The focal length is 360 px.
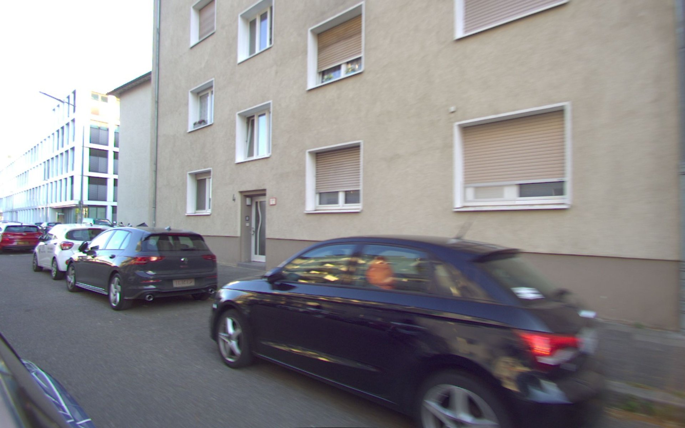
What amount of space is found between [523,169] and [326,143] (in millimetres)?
4420

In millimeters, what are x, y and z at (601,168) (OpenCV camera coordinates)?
(3784, -612, 5101)

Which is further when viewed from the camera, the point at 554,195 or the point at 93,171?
the point at 93,171

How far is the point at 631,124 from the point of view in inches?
192

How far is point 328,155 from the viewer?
903cm

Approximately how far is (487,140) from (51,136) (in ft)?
208

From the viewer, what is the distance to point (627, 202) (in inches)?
193

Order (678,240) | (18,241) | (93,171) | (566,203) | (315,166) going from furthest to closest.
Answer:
(93,171) > (18,241) > (315,166) > (566,203) > (678,240)

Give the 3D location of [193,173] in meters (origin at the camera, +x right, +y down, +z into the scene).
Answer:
(-5.28, -1.40, 13.04)

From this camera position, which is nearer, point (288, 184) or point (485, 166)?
point (485, 166)

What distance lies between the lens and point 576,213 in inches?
208

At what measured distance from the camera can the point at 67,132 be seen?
46.1 meters

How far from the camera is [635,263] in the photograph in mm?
4838

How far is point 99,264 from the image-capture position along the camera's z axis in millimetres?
6670

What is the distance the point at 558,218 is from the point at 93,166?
51219 millimetres

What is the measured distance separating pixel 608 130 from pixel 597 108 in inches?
14.5

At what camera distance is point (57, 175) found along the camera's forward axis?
162 feet

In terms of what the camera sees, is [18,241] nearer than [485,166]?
No

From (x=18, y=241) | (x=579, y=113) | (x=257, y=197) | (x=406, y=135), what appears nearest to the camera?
(x=579, y=113)

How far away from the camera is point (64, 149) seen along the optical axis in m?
45.8

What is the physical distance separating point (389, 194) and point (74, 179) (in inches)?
1863

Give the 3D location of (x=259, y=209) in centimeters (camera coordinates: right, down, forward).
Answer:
(-252, -9, 1147)

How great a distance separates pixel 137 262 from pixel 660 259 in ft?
25.3
